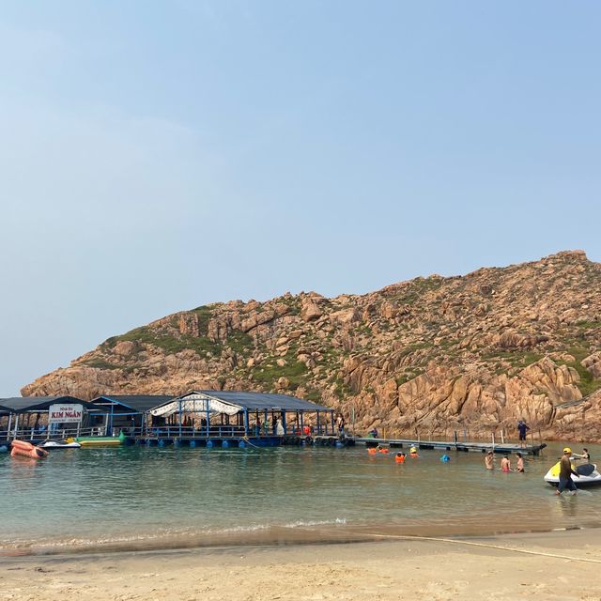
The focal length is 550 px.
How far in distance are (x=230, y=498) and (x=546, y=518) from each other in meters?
15.6

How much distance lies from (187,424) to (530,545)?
218 ft

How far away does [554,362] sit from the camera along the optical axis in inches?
3100

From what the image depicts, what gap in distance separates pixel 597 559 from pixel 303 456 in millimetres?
42829

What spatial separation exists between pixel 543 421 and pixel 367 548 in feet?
203

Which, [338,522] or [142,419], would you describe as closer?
[338,522]

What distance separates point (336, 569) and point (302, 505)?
514 inches

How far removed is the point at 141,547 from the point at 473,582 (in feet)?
35.8

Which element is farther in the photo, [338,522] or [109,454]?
[109,454]

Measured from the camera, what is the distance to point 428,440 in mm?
70938

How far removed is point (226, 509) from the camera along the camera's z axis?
2608 cm

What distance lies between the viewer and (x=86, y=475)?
4044 centimetres

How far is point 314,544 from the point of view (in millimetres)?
18484

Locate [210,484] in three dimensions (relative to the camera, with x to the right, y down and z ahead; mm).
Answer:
(-5791, 11854, 35531)

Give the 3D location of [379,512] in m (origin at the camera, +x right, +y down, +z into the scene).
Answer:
(3.59, 9.58, 24.91)

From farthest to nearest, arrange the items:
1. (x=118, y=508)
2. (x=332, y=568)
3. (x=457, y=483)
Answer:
(x=457, y=483) → (x=118, y=508) → (x=332, y=568)

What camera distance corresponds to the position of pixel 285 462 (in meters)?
50.1

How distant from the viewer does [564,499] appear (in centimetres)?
2870

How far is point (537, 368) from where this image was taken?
7750 cm

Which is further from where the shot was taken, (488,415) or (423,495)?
(488,415)

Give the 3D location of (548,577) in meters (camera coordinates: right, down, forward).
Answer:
(5.85, 6.54, 12.96)

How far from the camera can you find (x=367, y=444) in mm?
68188

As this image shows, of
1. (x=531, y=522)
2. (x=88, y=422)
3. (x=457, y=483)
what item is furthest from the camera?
(x=88, y=422)
